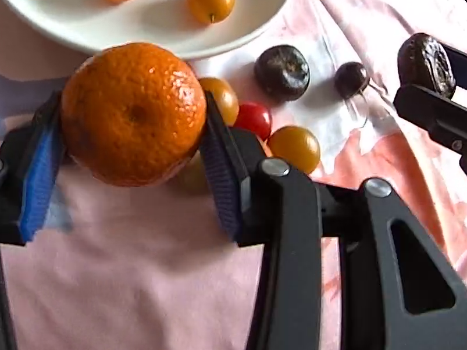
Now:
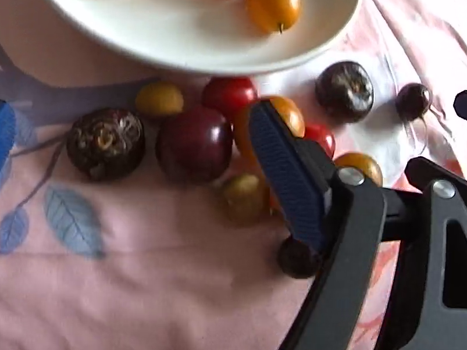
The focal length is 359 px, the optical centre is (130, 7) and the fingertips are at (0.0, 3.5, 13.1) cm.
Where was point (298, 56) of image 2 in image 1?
[233, 41]
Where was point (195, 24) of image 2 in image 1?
[138, 19]
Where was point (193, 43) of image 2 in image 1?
[136, 35]
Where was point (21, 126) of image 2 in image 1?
out of view
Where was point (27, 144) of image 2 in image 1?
out of view
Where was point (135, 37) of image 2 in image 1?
[85, 33]
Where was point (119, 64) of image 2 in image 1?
[72, 57]
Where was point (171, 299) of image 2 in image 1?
[133, 263]
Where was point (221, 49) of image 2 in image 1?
[162, 39]
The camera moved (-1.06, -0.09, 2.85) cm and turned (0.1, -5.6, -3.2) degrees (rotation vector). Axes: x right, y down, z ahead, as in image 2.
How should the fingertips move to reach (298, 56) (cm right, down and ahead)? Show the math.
Same point in image 1: (233, 41)
Lens distortion: too large to triangulate
Depth ≈ 17.9 cm
Right of the camera ≈ 9.1 cm
Down from the camera ≈ 2.7 cm
From the fingertips = (right, down, depth) − fingertips = (9.1, 2.7, 17.9) − (0.0, 3.5, 13.1) = (9.1, -0.8, 4.8) cm
Is that point where the fingertips would close? no
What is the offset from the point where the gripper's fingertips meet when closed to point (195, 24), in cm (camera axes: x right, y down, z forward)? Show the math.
Same point in image 1: (138, 19)
Lens distortion: too large to triangulate
Depth ≈ 23.2 cm
Right of the camera = (x − centre x) × depth ÷ focal length = (195 − 130) × 23.2 ÷ 359 = 4.2 cm
Down from the camera = (y − centre y) × depth ÷ focal length = (24 − 7) × 23.2 ÷ 359 = 1.1 cm
From the fingertips = (right, down, depth) − fingertips = (4.2, 1.1, 23.2) − (0.0, 3.5, 13.1) = (4.2, -2.4, 10.1) cm
Is that point where the fingertips would close? no
